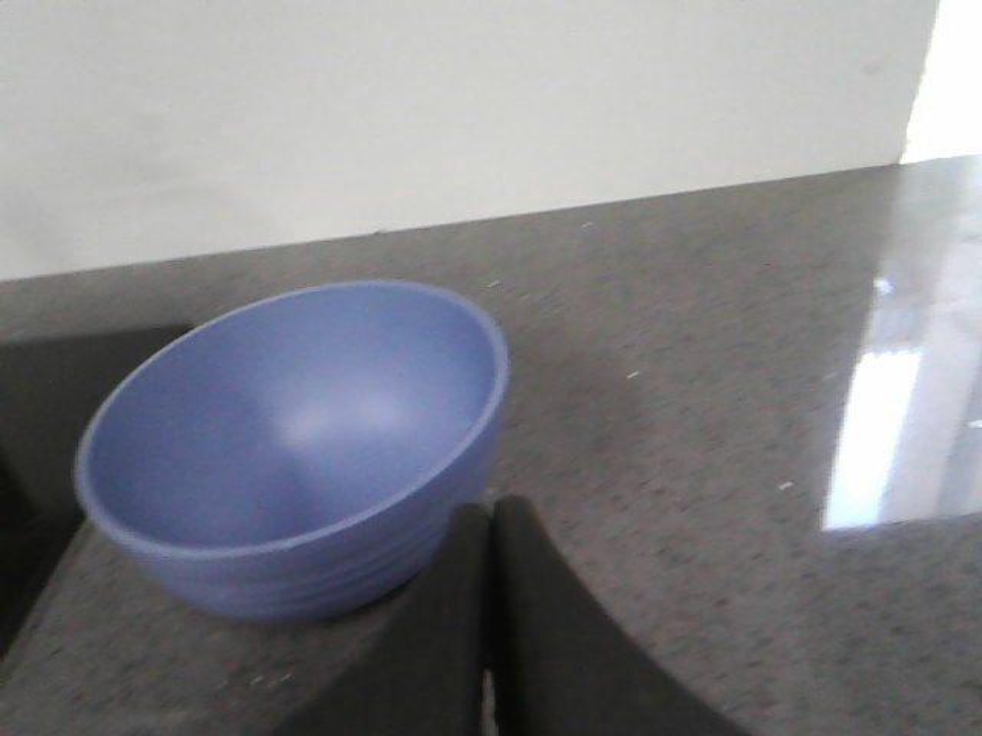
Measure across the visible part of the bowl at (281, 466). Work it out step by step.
Physical span ~ 15.1 cm
Edge pixels: (162, 584), (453, 293)
Span in pixels = sqrt((453 - 162)**2 + (584 - 293)**2) = 412 px
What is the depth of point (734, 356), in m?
0.38
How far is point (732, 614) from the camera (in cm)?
25.8
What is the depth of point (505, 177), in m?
0.54
